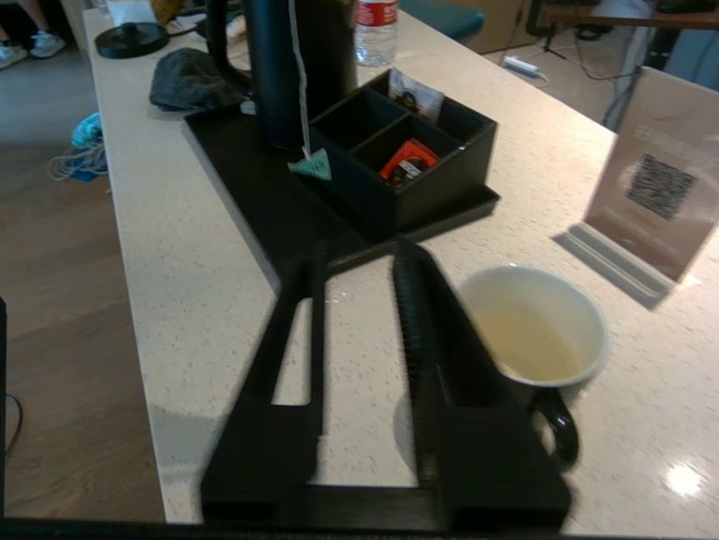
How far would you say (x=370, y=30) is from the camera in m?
0.759

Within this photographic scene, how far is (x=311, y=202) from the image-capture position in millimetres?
526

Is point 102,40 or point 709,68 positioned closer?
point 102,40

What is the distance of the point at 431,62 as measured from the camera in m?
0.786

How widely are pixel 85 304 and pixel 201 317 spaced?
1.308 meters

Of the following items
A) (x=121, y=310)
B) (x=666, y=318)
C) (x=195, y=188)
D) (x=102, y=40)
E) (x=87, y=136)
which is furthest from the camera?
(x=87, y=136)

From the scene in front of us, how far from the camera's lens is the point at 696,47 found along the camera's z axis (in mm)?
1572

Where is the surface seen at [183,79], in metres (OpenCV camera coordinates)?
(-0.252, -0.271, 0.669)

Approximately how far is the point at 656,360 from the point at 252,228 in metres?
0.370

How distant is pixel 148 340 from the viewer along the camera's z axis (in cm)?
39.4

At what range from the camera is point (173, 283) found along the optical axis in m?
0.444

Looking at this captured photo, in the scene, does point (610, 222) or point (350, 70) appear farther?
point (350, 70)

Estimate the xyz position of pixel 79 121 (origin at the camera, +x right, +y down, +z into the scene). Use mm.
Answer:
(-1440, -763, 2365)

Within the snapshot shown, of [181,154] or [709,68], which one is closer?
[181,154]

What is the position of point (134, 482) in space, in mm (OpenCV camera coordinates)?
(-527, 496, 1086)

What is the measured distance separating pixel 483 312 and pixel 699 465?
0.169 m

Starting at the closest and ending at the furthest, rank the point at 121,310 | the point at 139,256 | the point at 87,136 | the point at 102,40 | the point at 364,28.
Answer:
the point at 139,256
the point at 364,28
the point at 102,40
the point at 121,310
the point at 87,136

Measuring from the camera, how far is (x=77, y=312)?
57.87 inches

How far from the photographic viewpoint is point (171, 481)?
12.08 inches

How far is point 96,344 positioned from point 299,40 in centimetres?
121.0

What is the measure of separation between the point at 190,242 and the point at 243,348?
0.514ft

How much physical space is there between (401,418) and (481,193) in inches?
10.62

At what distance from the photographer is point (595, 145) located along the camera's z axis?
0.592m
